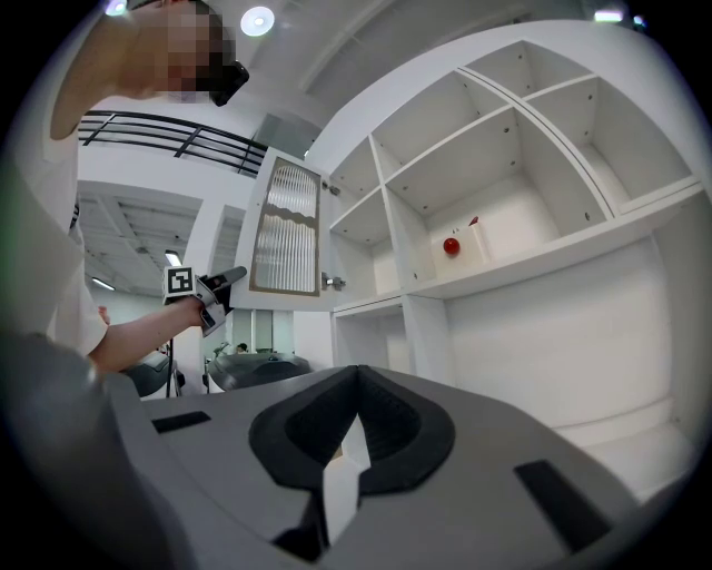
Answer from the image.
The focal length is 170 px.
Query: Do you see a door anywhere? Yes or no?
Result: Yes
